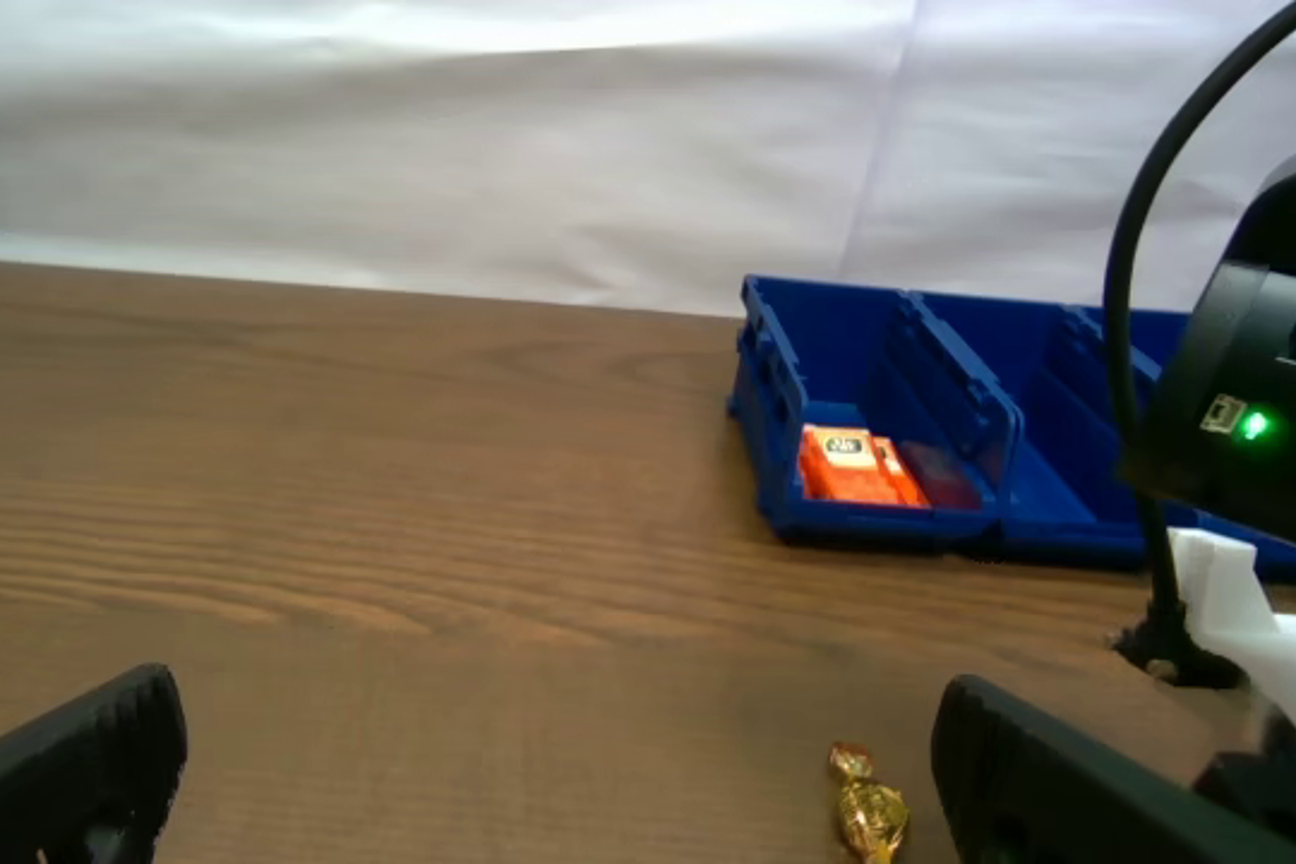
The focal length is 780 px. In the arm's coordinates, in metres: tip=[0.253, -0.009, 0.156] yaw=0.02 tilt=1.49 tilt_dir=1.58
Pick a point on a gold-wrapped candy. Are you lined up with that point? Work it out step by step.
Gold-wrapped candy: pixel (865, 805)
Going straight down, the gripper lands: below the picture
Gap right in the picture: about 0.112 m
Gap up in the picture: about 0.096 m
Picture right, in the arm's axes = (cos(yaw), sin(yaw)) = (cos(0.02), sin(0.02)) = (1.000, 0.020)
Picture up, in the arm's axes = (-sin(yaw), cos(yaw)) = (-0.020, 1.000)
Move = gap right * picture right + gap up * picture up = 0.112 * (1.000, 0.020) + 0.096 * (-0.020, 1.000) = (0.110, 0.098) m
New position = tip + move = (0.253, -0.009) + (0.110, 0.098) = (0.363, 0.089) m
Distance to move = sqrt(0.110^2 + 0.098^2) = 0.147 m
Lined up (within 0.02 m)? 0.147 >= 0.02, so no
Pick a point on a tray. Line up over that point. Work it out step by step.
Tray: pixel (846, 519)
Going straight down, the gripper lands: below the picture
Gap right in the picture: about 0.139 m
Gap up in the picture: about 0.236 m
Picture right, in the arm's axes = (cos(yaw), sin(yaw)) = (cos(0.02), sin(0.02)) = (1.000, 0.020)
Picture up, in the arm's axes = (-sin(yaw), cos(yaw)) = (-0.020, 1.000)
Move = gap right * picture right + gap up * picture up = 0.139 * (1.000, 0.020) + 0.236 * (-0.020, 1.000) = (0.134, 0.239) m
New position = tip + move = (0.253, -0.009) + (0.134, 0.239) = (0.387, 0.230) m
Distance to move = sqrt(0.134^2 + 0.239^2) = 0.274 m
Already lined up (within 0.02 m)? 0.274 >= 0.02, so no
